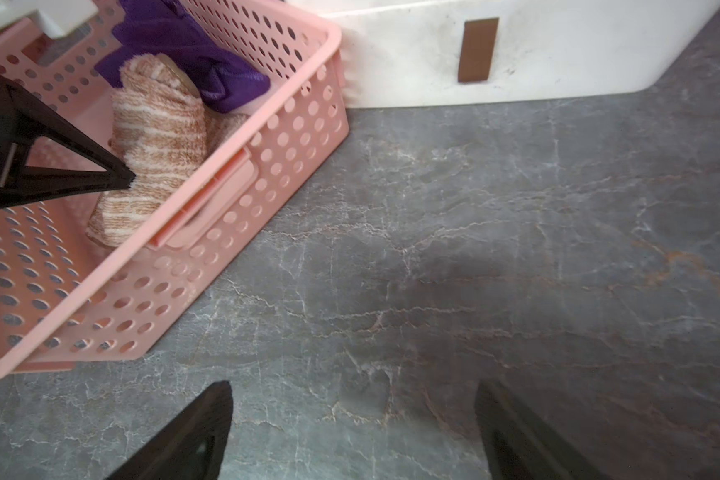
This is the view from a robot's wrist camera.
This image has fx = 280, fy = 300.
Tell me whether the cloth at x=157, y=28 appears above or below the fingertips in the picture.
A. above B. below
A
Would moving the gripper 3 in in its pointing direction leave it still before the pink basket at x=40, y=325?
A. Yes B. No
B
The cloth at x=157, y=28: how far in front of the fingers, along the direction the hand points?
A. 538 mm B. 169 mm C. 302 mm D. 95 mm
C
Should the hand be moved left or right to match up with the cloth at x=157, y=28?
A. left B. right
A
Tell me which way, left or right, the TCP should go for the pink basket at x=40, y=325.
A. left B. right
A
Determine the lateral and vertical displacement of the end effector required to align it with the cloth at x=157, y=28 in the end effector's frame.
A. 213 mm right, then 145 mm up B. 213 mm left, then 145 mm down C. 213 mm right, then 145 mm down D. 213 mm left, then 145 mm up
D
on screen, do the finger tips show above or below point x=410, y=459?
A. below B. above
B
